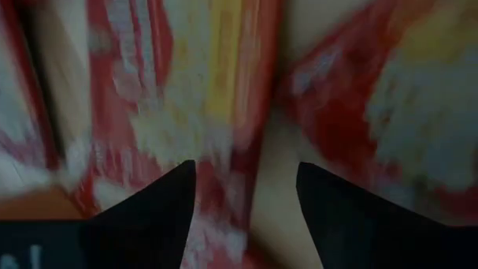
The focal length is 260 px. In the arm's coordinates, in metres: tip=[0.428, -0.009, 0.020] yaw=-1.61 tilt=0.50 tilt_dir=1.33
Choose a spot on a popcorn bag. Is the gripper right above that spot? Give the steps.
Popcorn bag: pixel (181, 41)
Going straight down, the gripper lands at: (270, 156)
Error right in the image: about -0.043 m
Error up in the image: about 0.057 m
Image right, in the arm's axes = (cos(yaw), sin(yaw)) = (cos(-1.61), sin(-1.61)) = (-0.039, -0.999)
Image up, in the arm's axes = (-sin(yaw), cos(yaw)) = (0.999, -0.039)
Move = error right * image right + error up * image up = -0.043 * (-0.039, -0.999) + 0.057 * (0.999, -0.039) = (0.059, 0.041) m
Goal = tip + move = (0.428, -0.009) + (0.059, 0.041) = (0.487, 0.032) m
Distance to move = sqrt(0.059^2 + 0.041^2) = 0.072 m
Lined up (within 0.02 m)? 0.072 >= 0.02, so no
